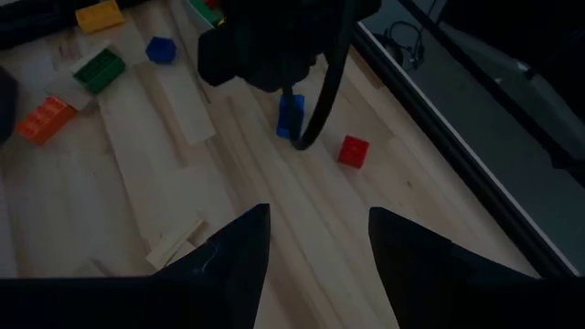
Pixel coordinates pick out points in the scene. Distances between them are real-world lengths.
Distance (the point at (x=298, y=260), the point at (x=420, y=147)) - 22.1 centimeters
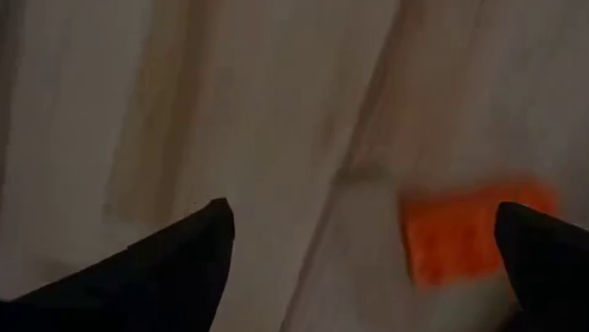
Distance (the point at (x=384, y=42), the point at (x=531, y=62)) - 6.5 centimeters
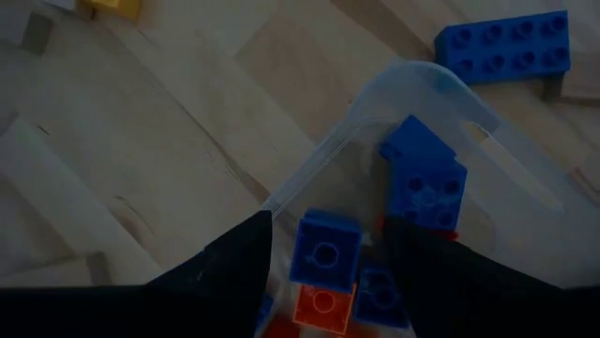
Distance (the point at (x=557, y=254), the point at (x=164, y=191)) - 25.9 centimeters
